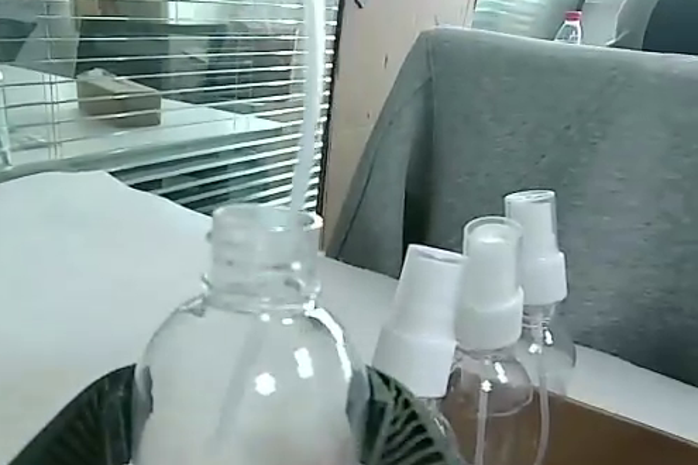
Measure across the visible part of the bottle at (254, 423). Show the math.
Real size ≈ 4.4 cm
Endpoints: (134, 418), (362, 428)
Size in the image = √((362 - 134)² + (428 - 418)²) = 228 px
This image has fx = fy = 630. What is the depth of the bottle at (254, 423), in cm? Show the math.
Depth = focal length · real size / size in the image = 630 · 4.4 / 228 = 12.2 cm
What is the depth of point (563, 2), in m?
1.889
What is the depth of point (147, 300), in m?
0.473
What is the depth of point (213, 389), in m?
0.115
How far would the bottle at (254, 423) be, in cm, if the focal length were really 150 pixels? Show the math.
Depth = focal length · real size / size in the image = 150 · 4.4 / 228 = 2.9 cm
